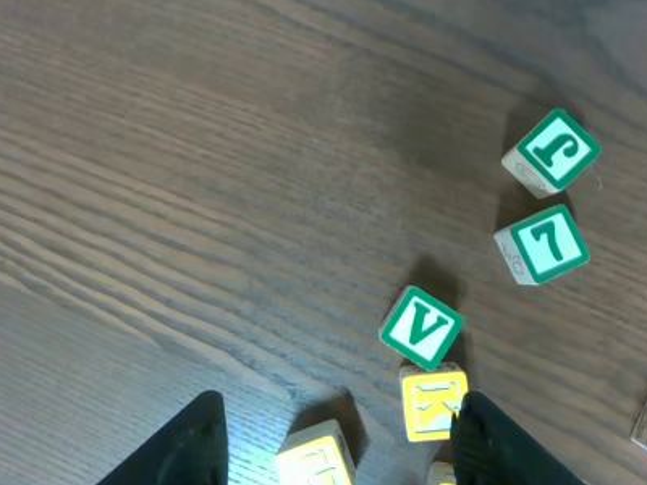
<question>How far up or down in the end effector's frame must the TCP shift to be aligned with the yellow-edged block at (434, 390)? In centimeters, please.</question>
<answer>down 10.0 cm</answer>
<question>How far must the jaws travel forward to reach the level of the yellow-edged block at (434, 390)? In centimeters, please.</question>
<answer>11.8 cm</answer>
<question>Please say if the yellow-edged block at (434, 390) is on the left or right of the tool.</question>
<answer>right</answer>
